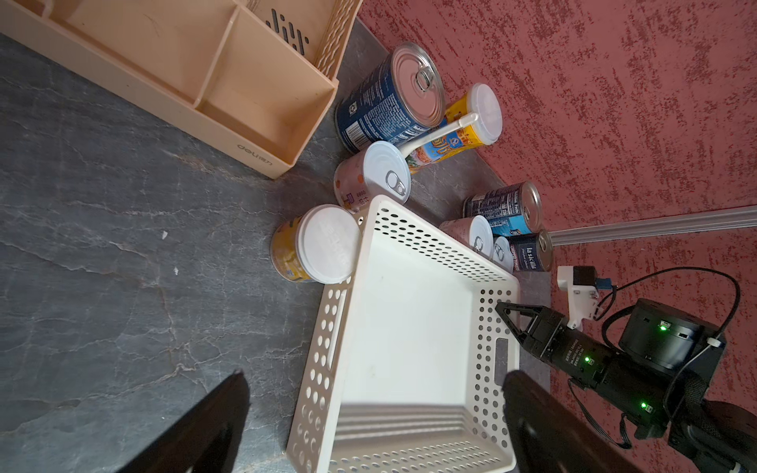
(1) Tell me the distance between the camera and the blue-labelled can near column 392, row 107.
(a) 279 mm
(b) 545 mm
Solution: a
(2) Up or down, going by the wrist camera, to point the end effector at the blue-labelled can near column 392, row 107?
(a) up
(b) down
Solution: a
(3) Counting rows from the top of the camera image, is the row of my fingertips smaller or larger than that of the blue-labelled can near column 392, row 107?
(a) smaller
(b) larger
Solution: b
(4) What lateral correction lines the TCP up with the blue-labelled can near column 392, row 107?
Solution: 19 mm to the right.
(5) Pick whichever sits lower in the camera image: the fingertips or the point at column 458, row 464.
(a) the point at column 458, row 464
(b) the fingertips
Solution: a
